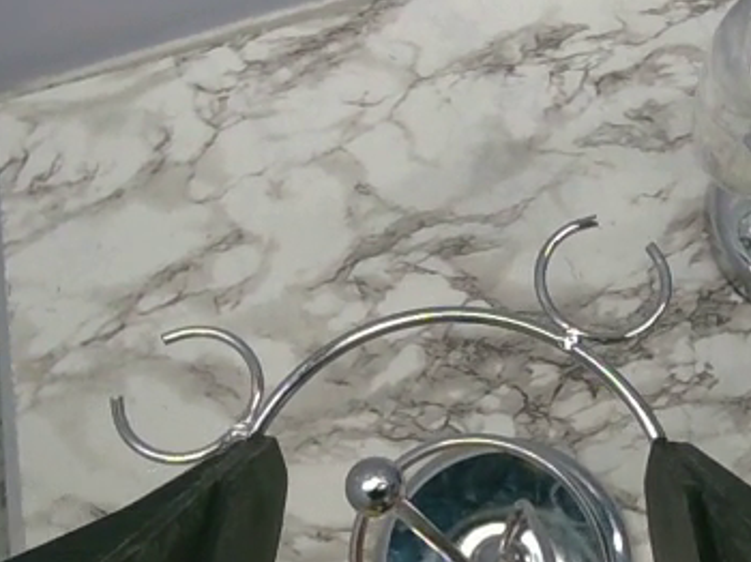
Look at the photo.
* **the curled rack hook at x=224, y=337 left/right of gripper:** Left.
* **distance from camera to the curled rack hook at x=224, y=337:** 53.0 cm.
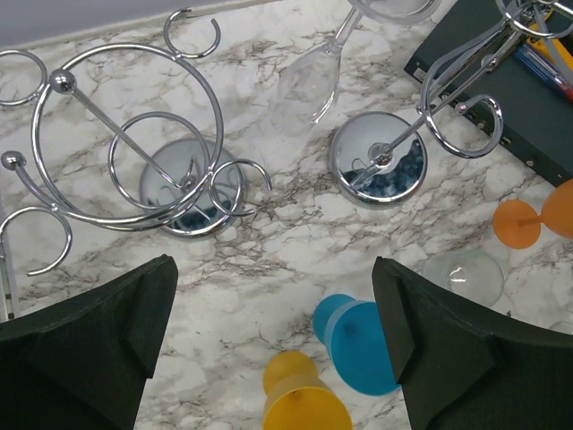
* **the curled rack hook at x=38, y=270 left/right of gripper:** Left.
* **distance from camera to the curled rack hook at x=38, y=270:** 31.8 cm.
